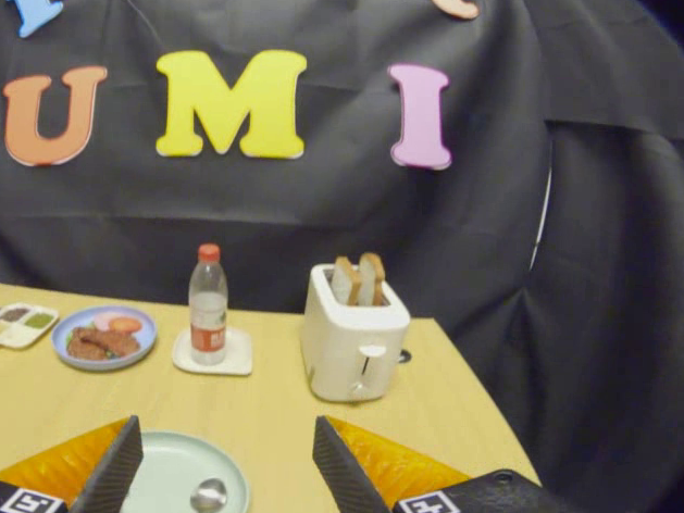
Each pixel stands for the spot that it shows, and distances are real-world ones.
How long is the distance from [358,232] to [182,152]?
1.554 ft

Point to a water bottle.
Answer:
(208, 314)

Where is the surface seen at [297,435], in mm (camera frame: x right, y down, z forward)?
(-43, 273, 412)

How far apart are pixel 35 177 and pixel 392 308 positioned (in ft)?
2.964

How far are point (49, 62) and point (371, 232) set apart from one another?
1.010 meters

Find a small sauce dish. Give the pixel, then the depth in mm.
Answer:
(17, 324), 445 mm

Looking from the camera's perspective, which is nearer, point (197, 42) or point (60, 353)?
point (60, 353)

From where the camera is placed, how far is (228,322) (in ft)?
2.189

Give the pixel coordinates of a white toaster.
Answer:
[352, 343]

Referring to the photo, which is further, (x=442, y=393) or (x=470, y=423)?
(x=442, y=393)

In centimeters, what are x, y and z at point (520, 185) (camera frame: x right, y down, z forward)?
(54.1, -23.3, 90.7)

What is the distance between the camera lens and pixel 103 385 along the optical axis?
1.350 feet

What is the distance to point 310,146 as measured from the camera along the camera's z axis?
781mm

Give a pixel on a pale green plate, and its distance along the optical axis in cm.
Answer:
(193,479), 29.3 cm

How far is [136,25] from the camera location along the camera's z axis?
58.0 centimetres

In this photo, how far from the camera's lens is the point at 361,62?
747 mm

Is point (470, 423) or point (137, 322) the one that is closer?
point (470, 423)

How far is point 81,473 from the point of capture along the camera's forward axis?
0.067 meters

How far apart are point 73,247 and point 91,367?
0.470 metres

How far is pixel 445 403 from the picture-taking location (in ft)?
1.679

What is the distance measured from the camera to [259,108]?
0.730m
